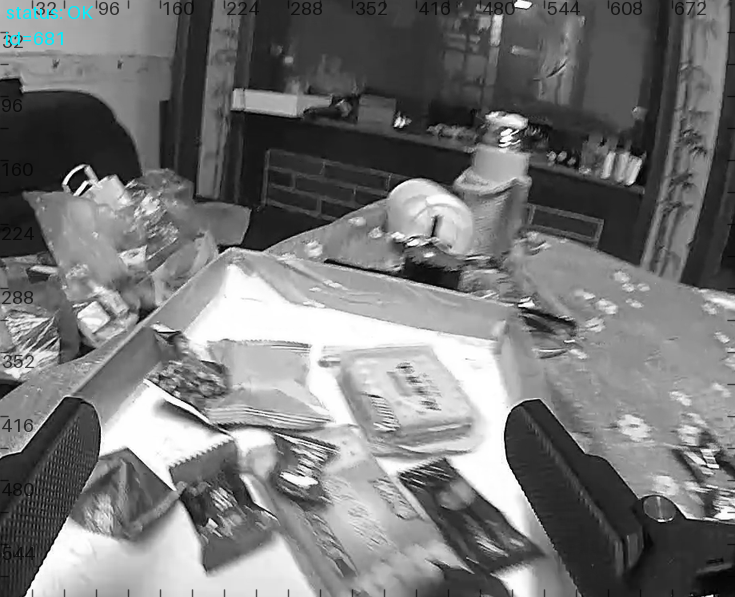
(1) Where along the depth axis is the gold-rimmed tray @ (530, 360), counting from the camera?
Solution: 30.6 cm
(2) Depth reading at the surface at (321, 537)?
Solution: 18.3 cm
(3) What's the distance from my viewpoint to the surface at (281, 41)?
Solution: 142.6 cm
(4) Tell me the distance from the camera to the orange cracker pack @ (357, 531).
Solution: 18.9 cm
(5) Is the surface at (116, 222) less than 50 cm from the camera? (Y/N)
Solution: N
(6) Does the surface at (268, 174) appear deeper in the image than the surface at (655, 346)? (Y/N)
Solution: Y
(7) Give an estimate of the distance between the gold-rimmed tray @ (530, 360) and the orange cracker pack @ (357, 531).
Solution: 16.9 cm
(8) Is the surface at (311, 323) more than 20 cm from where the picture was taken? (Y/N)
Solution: Y
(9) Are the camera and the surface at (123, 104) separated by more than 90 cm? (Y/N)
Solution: Y
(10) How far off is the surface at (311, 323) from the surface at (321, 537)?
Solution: 20.2 cm
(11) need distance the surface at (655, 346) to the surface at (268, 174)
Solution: 123.0 cm
